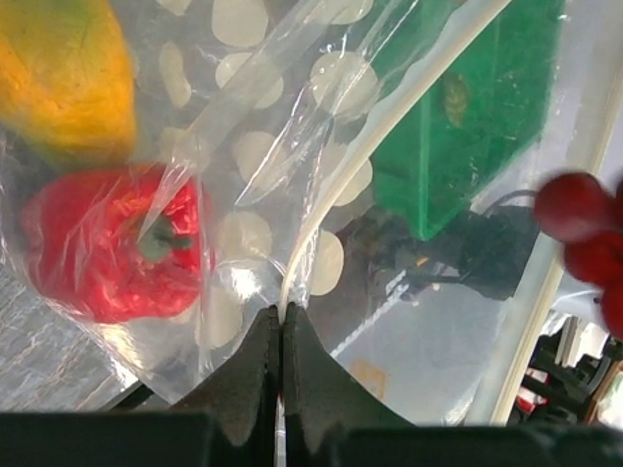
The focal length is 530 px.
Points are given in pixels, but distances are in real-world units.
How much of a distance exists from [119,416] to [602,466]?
3.2 cm

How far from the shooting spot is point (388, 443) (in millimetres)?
34

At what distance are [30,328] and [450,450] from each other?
1.011ft

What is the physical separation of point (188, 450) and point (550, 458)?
0.077 ft

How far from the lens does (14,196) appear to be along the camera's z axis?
10.06 inches

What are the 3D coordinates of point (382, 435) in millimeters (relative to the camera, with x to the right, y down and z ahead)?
(5, 13, 35)

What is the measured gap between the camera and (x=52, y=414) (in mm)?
34

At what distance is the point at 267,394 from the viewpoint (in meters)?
0.088

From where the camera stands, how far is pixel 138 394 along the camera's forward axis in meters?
0.369

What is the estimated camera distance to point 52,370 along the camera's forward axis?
0.309m

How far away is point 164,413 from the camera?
0.114 ft

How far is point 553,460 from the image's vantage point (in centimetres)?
3.4

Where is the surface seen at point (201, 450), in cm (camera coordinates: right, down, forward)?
(-0.8, 1.5, 3.6)

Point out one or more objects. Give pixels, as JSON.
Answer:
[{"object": "red pepper", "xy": [119, 241]}, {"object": "yellow-orange mango", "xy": [38, 37]}]
